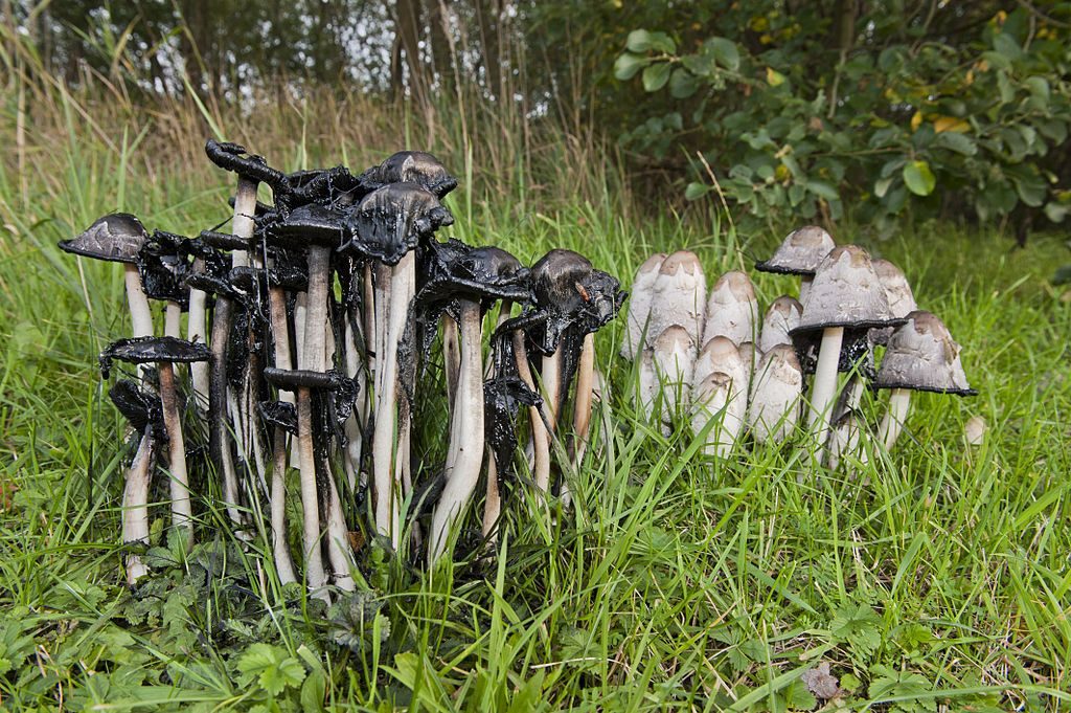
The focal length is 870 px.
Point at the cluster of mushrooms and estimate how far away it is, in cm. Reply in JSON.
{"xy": [343, 363], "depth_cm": 55.0}
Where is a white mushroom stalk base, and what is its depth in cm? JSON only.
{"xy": [462, 433], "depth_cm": 51.1}
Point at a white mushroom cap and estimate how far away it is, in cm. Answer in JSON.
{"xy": [674, 368], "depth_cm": 67.6}
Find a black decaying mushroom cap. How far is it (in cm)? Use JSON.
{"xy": [394, 222], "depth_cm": 44.2}
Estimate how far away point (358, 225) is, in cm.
45.0
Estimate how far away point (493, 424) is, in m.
0.530
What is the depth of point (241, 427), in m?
0.552
